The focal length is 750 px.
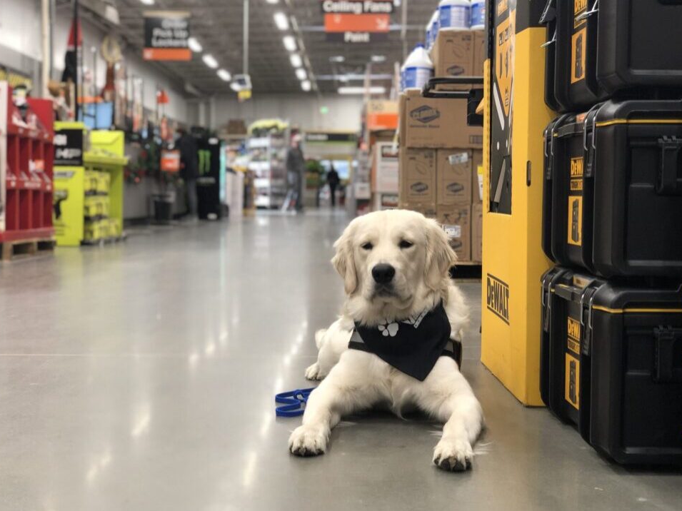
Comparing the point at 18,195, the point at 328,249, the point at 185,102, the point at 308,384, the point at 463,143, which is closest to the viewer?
the point at 308,384

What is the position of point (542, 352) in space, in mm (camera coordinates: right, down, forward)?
(744, 358, 2764)

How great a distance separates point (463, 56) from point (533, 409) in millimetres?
4493

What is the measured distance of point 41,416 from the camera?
2.69 meters

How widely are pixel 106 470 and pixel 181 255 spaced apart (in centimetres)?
786

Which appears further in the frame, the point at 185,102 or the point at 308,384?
the point at 185,102

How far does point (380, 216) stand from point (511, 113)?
0.75m

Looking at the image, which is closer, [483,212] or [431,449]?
[431,449]

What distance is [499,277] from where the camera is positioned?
321 centimetres

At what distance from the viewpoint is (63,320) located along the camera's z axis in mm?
4746

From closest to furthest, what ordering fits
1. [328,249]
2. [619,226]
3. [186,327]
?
1. [619,226]
2. [186,327]
3. [328,249]

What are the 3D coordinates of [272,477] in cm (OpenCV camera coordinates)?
(-19, 63, 210)

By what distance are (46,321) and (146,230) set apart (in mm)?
11793

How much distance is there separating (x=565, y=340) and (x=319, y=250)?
8.01 metres

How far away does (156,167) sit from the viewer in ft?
65.8

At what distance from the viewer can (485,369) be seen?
3529 mm

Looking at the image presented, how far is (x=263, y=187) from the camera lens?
3059cm

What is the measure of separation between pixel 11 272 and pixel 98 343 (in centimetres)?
389

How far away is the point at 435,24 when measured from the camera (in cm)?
727

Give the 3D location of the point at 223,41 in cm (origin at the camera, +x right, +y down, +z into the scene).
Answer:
(-428, -777, 2705)

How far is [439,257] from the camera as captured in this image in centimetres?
282

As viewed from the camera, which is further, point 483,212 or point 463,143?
point 463,143

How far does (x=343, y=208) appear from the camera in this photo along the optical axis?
114 feet
